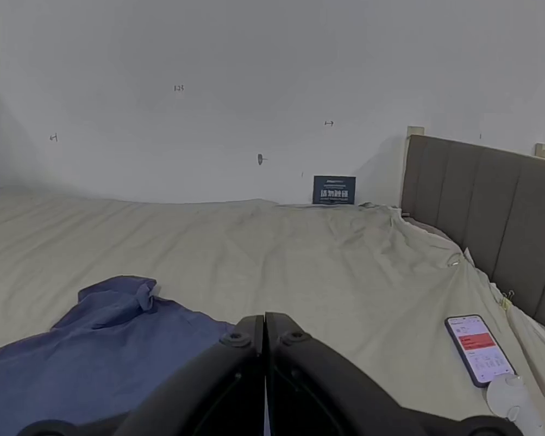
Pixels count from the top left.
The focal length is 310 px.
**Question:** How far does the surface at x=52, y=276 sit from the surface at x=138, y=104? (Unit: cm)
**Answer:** 83 cm

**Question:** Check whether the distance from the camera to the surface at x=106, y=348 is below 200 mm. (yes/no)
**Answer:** no

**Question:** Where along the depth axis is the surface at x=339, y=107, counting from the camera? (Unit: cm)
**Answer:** 116 cm

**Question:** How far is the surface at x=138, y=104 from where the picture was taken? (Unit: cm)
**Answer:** 114 cm

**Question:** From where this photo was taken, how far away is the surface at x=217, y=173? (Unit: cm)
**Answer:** 124 cm

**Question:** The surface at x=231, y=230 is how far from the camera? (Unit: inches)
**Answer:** 37 in

